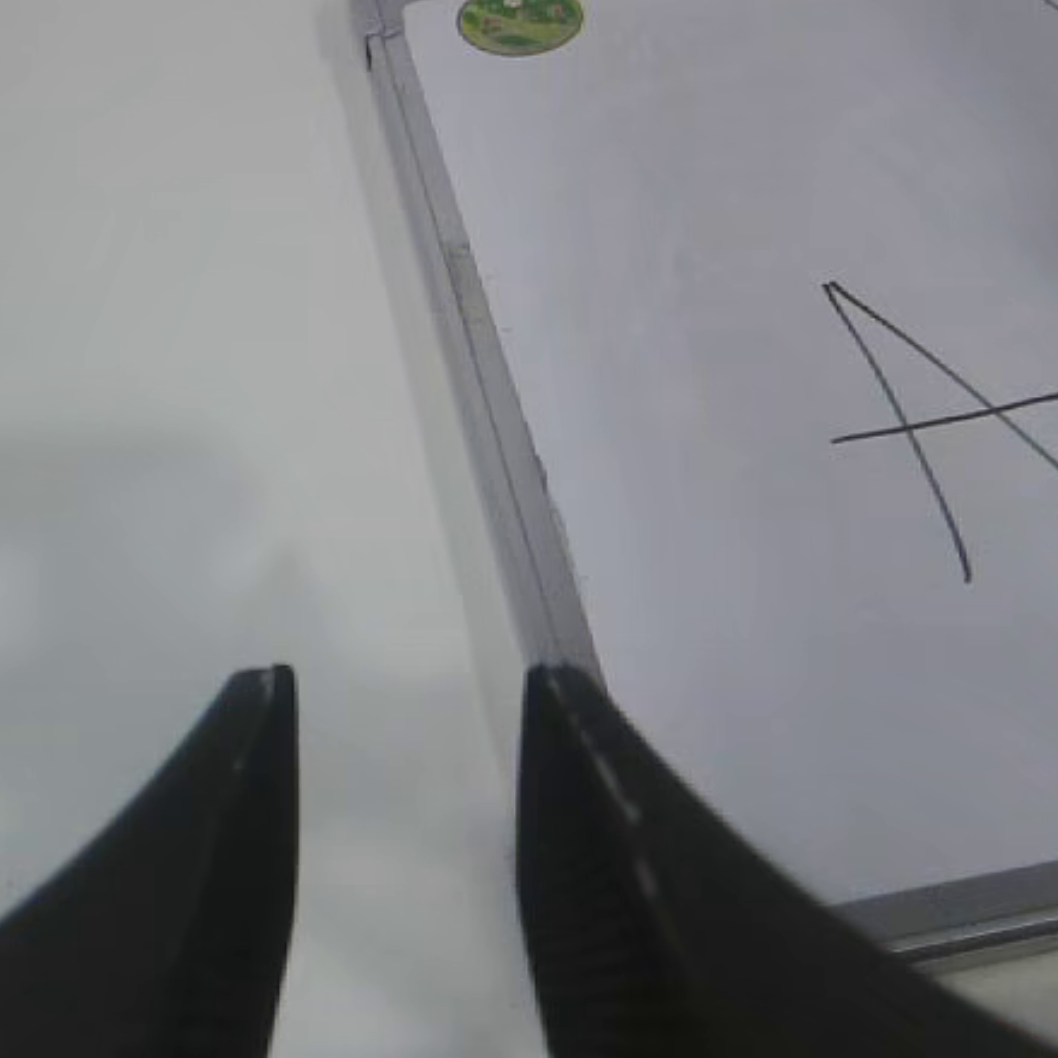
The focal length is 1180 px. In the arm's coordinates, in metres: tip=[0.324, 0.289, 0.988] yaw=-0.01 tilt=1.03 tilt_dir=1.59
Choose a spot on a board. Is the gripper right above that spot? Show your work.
Board: at (810, 225)
Spot straight below the gripper: below the image
Gap right in the image ≈ 0.150 m
Gap up in the image ≈ 0.303 m
Image right, in the arm's axes = (cos(yaw), sin(yaw)) = (cos(-0.01), sin(-0.01)) = (1.000, -0.010)
Image up, in the arm's axes = (-sin(yaw), cos(yaw)) = (0.010, 1.000)
Move = gap right × image right + gap up × image up = 0.150 × (1.000, -0.010) + 0.303 × (0.010, 1.000) = (0.153, 0.301) m
Target = tip + move = (0.324, 0.289) + (0.153, 0.301) = (0.477, 0.590) m
Distance to move = √(0.153² + 0.301²) = 0.338 m
Lined up (within 0.02 m)? 0.338 ≥ 0.02, so no
